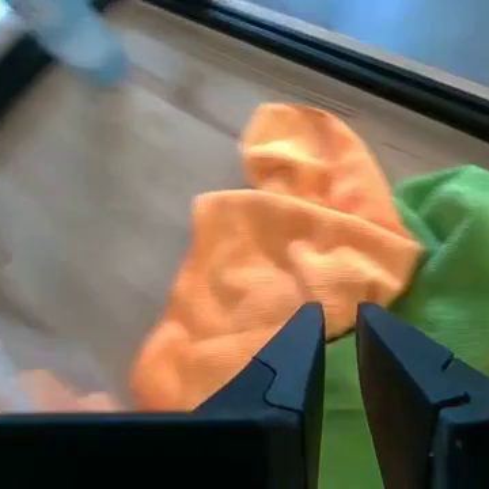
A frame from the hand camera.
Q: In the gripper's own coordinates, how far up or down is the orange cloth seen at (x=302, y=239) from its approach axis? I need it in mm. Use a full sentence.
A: The up/down offset of the orange cloth seen at (x=302, y=239) from the tool axis, in the gripper frame, is 45 mm down.
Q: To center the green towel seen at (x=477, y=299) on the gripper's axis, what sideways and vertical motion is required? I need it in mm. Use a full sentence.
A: To line the gripper up with the green towel seen at (x=477, y=299) in its own frame, it should move 84 mm to the right and 55 mm down.
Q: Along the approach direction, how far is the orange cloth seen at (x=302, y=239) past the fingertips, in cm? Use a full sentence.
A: Ignoring sideways offset, the orange cloth seen at (x=302, y=239) is ahead of the fingertips along the approach axis by 18.5 cm.
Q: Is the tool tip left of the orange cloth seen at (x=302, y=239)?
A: No
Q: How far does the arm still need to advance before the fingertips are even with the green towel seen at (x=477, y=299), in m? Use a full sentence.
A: Only counting the approach direction, the green towel seen at (x=477, y=299) is forward of the fingertip plane by 0.118 m.
